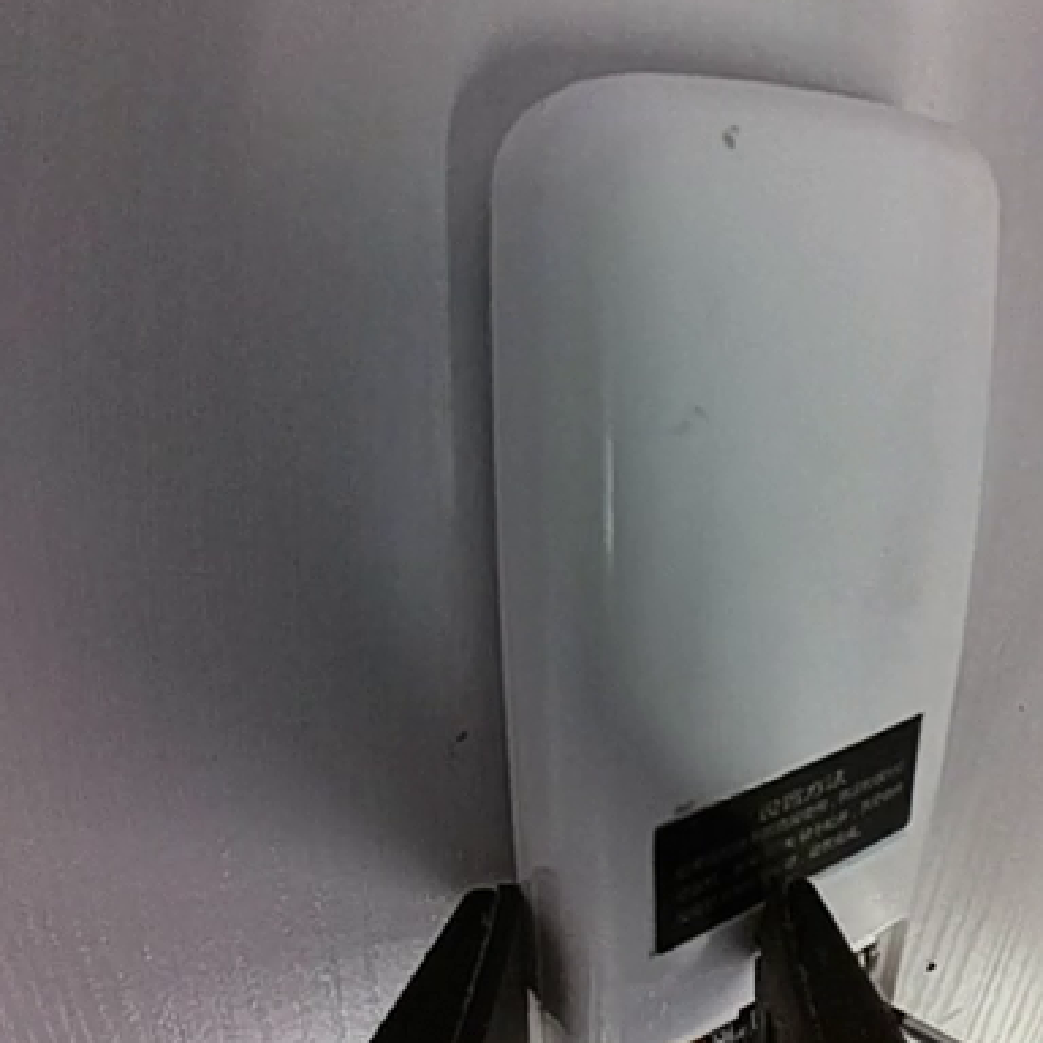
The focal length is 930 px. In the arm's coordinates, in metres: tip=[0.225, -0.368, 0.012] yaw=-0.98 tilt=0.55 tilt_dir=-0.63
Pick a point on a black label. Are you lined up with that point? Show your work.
Black label: pixel (805, 821)
Going straight down, the gripper lands at: (636, 931)
Error right in the picture ≈ 0.017 m
Error up in the picture ≈ 0.014 m
Picture right, in the arm's axes = (cos(yaw), sin(yaw)) = (cos(-0.98), sin(-0.98)) = (0.557, -0.830)
Picture up, in the arm's axes = (-sin(yaw), cos(yaw)) = (0.830, 0.557)
Move = error right * picture right + error up * picture up = 0.017 * (0.557, -0.830) + 0.014 * (0.830, 0.557) = (0.021, -0.006) m
New position = tip + move = (0.225, -0.368) + (0.021, -0.006) = (0.246, -0.374) m
Length of the move = sqrt(0.021^2 + (-0.006)^2) = 0.022 m
Lined up (within 0.02 m)? 0.022 >= 0.02, so no
